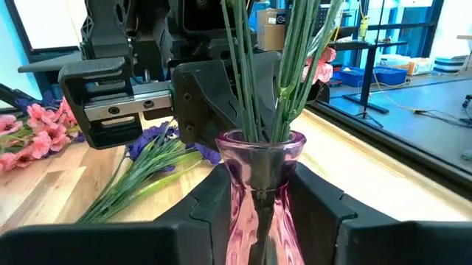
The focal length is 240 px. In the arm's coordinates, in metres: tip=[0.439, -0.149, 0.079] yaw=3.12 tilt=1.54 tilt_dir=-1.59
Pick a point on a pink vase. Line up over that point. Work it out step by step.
Pink vase: pixel (261, 163)
Where the gripper would land: (263, 173)
Gap right in the picture ~ -0.003 m
Gap up in the picture ~ -0.017 m (measured in the arm's xy plane; from this camera angle, the point appears above the landing spot)
Picture right, in the arm's axes = (cos(yaw), sin(yaw)) = (cos(3.12), sin(3.12)) = (-1.000, 0.022)
Picture up, in the arm's axes = (-sin(yaw), cos(yaw)) = (-0.022, -1.000)
Move = gap right * picture right + gap up * picture up = -0.003 * (-1.000, 0.022) + (-0.017) * (-0.022, -1.000) = (0.003, 0.017) m
Goal = tip + move = (0.439, -0.149) + (0.003, 0.017) = (0.442, -0.132) m
Distance to move = sqrt(0.003**2 + 0.017**2) = 0.017 m
Lined up before the move (within 0.02 m)? 0.017 < 0.02, so yes
